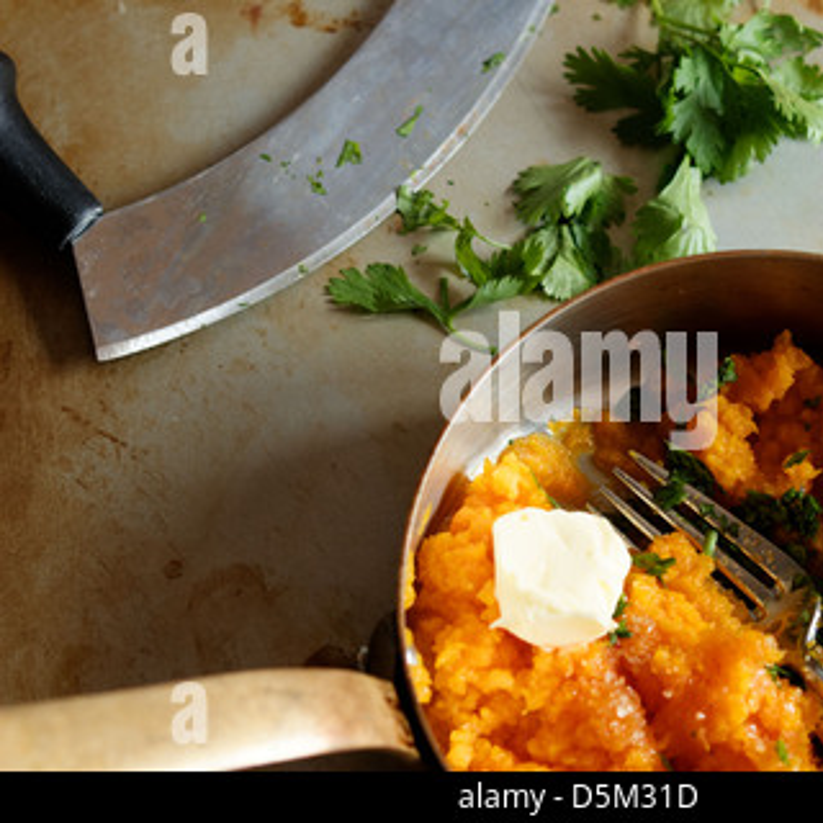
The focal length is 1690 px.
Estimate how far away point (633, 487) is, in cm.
48.7
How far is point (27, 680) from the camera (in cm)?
50.4
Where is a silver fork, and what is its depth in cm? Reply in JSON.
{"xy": [765, 595], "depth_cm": 46.7}
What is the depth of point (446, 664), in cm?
43.9
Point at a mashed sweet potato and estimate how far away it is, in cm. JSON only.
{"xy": [680, 615], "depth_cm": 45.3}
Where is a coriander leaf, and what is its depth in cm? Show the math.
Pixel: (700, 109)
Edges: (695, 47), (708, 176)
Size in the image = √((708 − 695)² + (176 − 47)²) = 130 px
Actual size ≈ 4.1 cm
Distance from the camera = focal length × actual size / size in the image = 1690 × 4.1 / 130 = 53.3 cm
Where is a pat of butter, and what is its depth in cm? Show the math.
Pixel: (556, 574)
Edges: (533, 510), (582, 641)
Size in the image = √((582 − 533)² + (641 − 510)²) = 140 px
Actual size ≈ 3.7 cm
Distance from the camera = focal length × actual size / size in the image = 1690 × 3.7 / 140 = 44.7 cm
